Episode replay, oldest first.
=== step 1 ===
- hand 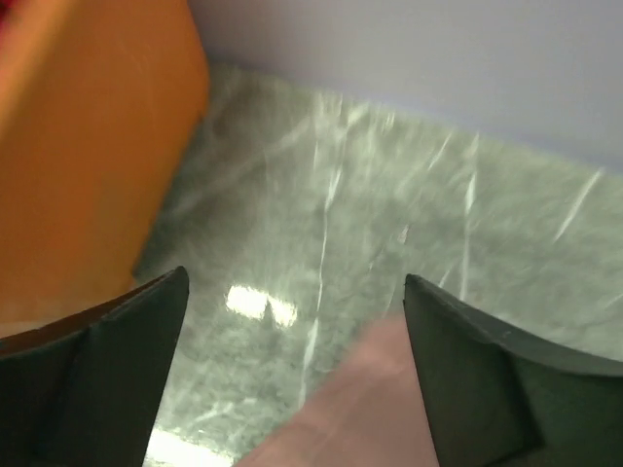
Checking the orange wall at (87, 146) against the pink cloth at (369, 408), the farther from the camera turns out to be the pink cloth.
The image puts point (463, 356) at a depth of 91 millimeters.
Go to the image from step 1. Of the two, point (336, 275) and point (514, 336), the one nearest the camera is point (514, 336).
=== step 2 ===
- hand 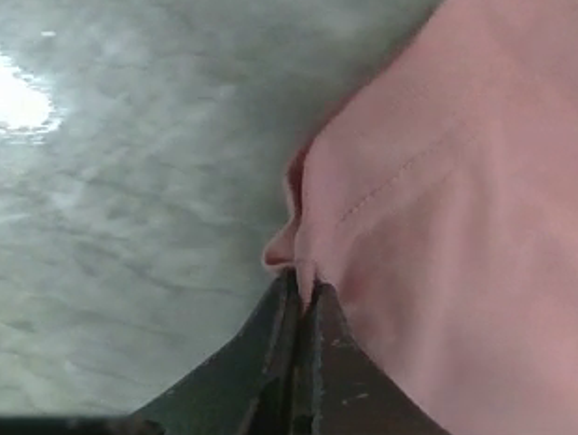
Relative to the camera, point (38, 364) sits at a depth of 170 millimeters.
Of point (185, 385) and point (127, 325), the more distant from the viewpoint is point (127, 325).
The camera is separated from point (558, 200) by 168 millimeters.
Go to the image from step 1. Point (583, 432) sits 56 millimeters from the camera.
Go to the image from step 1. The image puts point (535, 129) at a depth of 267 millimeters.
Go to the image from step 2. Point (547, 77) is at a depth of 157 millimeters.
